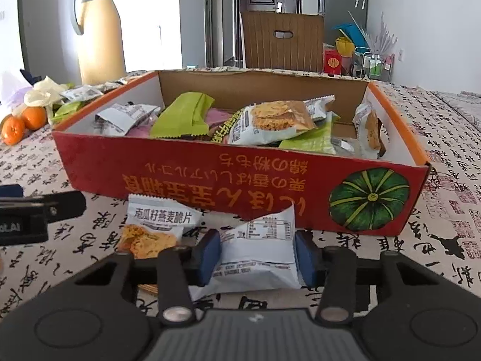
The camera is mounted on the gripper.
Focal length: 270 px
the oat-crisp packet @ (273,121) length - 7.3 cm
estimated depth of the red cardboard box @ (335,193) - 17.9 cm
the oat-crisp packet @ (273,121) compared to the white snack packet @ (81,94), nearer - the oat-crisp packet
